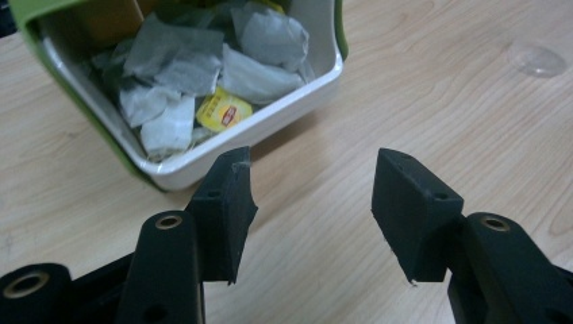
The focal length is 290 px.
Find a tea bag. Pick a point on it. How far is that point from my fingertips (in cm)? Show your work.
Where the fingertips would meet: pixel (311, 181), depth ≈ 11.4 cm
Tea bag: pixel (260, 83), depth ≈ 18.8 cm
Ahead = object depth − fingertip depth = 18.8 − 11.4 = 7.4 cm
Right of the fingertips ≈ -2.7 cm
Down from the fingertips ≈ -5.8 cm
Distance = √(ahead² + right² + down²) = √(7.4² + (-2.7)² + (-5.8)²) = 9.8 cm
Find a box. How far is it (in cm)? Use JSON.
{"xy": [93, 20], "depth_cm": 20.5}
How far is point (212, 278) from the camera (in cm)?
8.1
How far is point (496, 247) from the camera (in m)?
0.061
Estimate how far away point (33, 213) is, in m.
0.205
